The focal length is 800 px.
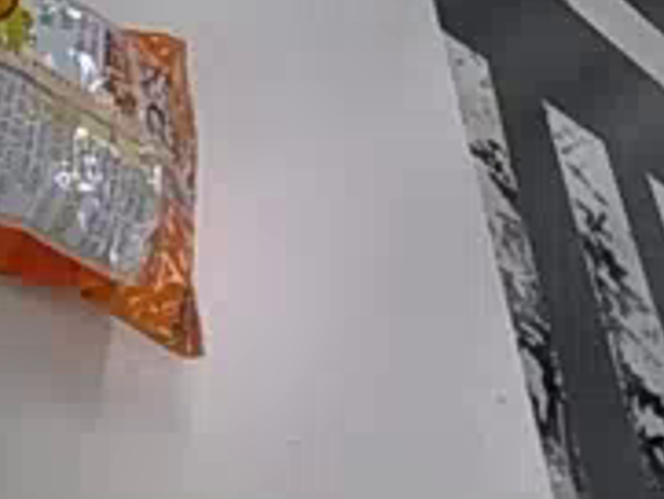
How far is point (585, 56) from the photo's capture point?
11.667 ft

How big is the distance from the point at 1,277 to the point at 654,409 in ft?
8.146

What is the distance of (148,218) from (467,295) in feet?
0.940

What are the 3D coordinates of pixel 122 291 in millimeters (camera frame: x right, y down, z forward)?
(-81, 16, 300)

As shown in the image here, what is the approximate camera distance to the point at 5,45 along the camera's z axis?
11.14 inches

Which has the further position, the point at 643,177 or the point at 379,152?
the point at 643,177

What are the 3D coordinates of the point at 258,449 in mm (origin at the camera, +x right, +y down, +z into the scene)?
(-34, 91, 359)

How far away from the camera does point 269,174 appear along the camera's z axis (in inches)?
17.94

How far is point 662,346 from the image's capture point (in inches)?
107.61

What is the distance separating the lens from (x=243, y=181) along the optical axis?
43.7 cm

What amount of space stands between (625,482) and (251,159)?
79.39 inches

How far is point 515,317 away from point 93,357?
192.2 cm

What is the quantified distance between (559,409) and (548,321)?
0.270 meters

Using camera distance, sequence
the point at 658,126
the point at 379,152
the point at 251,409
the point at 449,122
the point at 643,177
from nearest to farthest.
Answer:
the point at 251,409, the point at 379,152, the point at 449,122, the point at 643,177, the point at 658,126

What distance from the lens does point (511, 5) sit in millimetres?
3211

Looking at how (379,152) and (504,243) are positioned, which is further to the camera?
(504,243)

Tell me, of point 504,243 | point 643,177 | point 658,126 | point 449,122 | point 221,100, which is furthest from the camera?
point 658,126

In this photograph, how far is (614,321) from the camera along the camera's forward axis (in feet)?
8.410

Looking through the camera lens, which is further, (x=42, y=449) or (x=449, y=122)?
(x=449, y=122)

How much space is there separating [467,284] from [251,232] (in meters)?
0.186

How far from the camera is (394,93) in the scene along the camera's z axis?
0.596 metres

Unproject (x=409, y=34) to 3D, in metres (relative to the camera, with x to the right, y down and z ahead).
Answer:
(0.060, -0.172, 0.657)

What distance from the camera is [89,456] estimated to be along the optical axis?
0.298 metres
